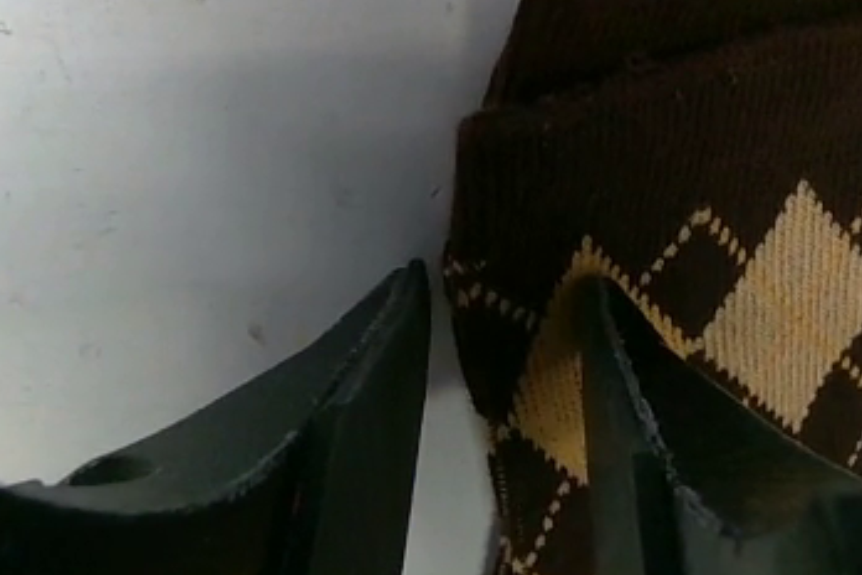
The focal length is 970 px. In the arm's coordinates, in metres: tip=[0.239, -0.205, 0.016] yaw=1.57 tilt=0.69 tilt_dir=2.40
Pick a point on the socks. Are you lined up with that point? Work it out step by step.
Socks: pixel (744, 147)
Going straight down, the gripper lands at: (502, 292)
Gap right in the picture ≈ 0.037 m
Gap up in the picture ≈ 0.020 m
Picture right, in the arm's axes = (cos(yaw), sin(yaw)) = (cos(1.57), sin(1.57)) = (0.001, 1.000)
Picture up, in the arm's axes = (-sin(yaw), cos(yaw)) = (-1.000, 0.001)
Move = gap right * picture right + gap up * picture up = 0.037 * (0.001, 1.000) + 0.020 * (-1.000, 0.001) = (-0.020, 0.037) m
Target = tip + move = (0.239, -0.205) + (-0.020, 0.037) = (0.219, -0.168) m
Length of the move = sqrt((-0.020)^2 + 0.037^2) = 0.042 m
Lined up (within 0.02 m)? 0.042 >= 0.02, so no
